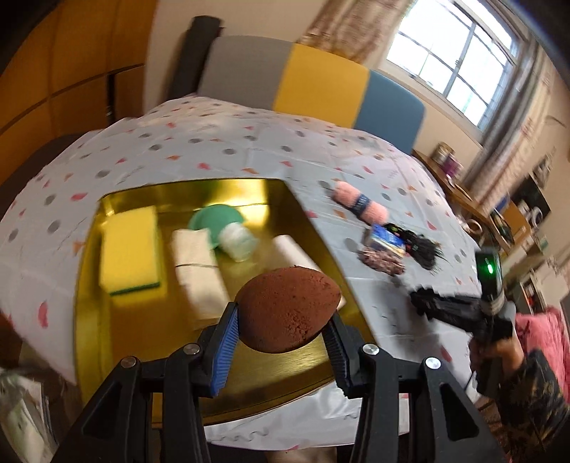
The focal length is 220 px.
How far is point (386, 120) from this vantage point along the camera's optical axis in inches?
33.55

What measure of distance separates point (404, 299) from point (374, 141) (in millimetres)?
725

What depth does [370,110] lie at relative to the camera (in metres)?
0.828

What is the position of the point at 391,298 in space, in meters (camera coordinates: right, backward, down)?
(0.175, -0.305, 0.078)

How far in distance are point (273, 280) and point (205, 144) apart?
0.465 m

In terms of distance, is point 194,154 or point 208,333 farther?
point 194,154

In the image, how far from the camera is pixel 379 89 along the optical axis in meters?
0.762

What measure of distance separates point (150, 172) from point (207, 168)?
113mm

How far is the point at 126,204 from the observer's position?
0.249 metres

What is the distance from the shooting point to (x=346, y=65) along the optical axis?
27.95 inches

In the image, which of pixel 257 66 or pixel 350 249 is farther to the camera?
pixel 257 66

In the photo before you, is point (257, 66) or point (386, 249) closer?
point (386, 249)

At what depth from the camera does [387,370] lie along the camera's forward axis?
2.31 inches

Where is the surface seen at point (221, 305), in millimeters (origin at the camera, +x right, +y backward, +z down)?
(-56, -199, 53)

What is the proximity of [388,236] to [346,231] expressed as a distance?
82mm

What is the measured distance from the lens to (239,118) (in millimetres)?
591

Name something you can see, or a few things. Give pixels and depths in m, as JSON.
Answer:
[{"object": "green puff", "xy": [216, 220], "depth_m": 0.256}, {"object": "folded white cloth", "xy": [198, 271], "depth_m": 0.216}, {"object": "egg-shaped sponge", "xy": [286, 310], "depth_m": 0.102}, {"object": "glossy gold tray", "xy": [118, 331], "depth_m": 0.175}, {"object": "yellow scouring sponge", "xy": [129, 245], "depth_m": 0.208}]

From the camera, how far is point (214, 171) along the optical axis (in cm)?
38.5
